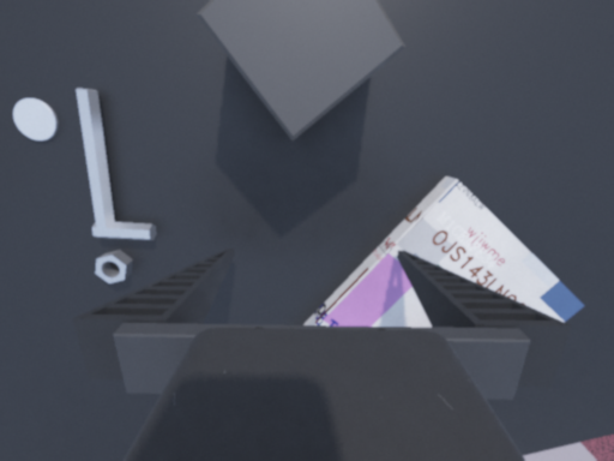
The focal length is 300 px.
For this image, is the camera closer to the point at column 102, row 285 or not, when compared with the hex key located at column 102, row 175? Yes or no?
No.
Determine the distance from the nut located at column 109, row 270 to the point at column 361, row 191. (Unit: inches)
6.1 inches.
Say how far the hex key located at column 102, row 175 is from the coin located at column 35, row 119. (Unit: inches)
1.6 inches.
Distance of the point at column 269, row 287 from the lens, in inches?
7.5 inches.
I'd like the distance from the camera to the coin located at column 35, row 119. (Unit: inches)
6.0 inches.
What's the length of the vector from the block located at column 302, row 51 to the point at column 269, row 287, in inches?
5.2 inches.
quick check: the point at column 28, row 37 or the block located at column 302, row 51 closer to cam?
The block located at column 302, row 51.
